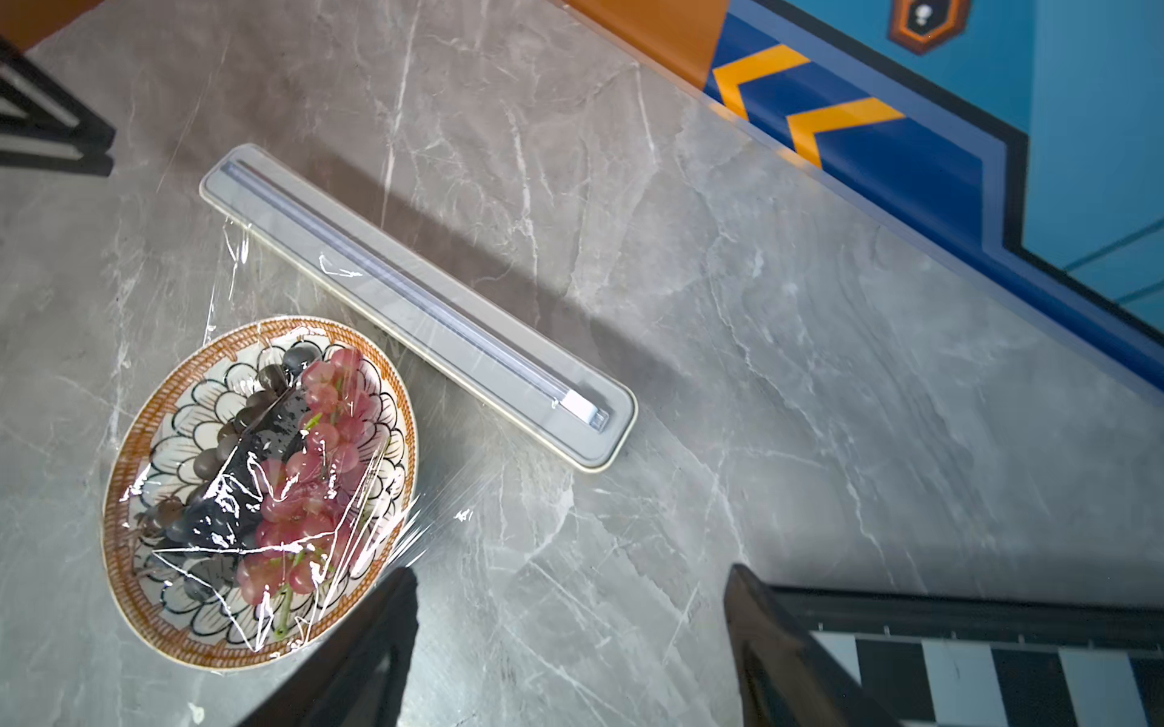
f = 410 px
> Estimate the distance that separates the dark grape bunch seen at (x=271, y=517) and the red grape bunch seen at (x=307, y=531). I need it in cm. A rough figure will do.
2 cm
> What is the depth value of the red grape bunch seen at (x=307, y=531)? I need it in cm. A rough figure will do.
25 cm
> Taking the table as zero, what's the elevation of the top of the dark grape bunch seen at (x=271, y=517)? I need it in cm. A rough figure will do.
6 cm
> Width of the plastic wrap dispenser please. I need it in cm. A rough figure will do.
5 cm
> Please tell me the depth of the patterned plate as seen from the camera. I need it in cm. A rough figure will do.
30 cm
